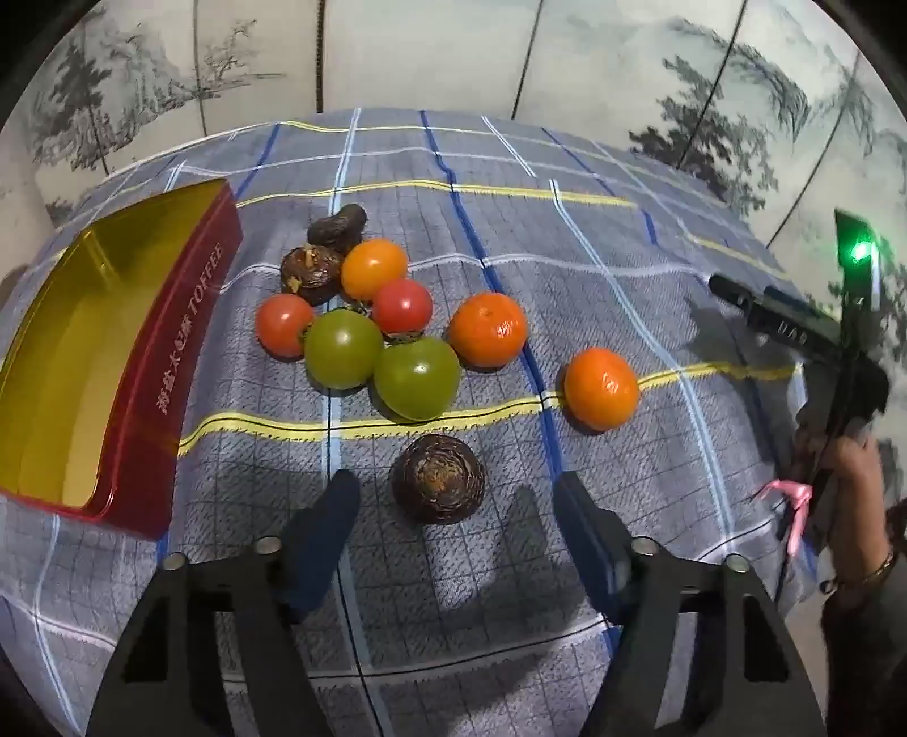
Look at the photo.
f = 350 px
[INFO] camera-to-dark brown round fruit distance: 5 inches.
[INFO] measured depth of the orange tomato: 7 inches.
